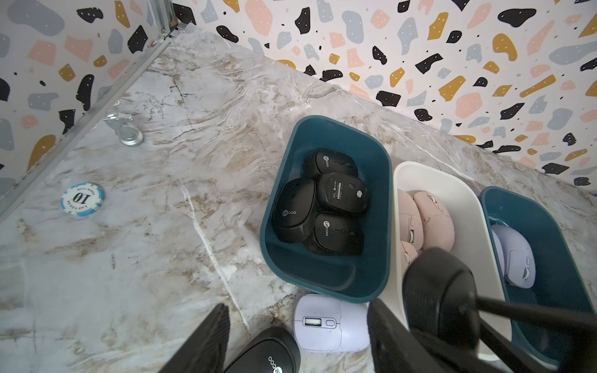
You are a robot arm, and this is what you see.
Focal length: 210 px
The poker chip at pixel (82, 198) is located 31.4 centimeters from the end effector's fingertips.
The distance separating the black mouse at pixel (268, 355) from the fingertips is 16.8 centimeters.
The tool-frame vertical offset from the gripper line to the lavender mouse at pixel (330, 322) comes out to 14.6 centimeters down.
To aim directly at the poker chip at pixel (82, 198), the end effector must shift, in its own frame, down.
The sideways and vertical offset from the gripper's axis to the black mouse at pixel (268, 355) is 2.8 centimeters left and 15.3 centimeters down.
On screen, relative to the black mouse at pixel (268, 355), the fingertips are higher.
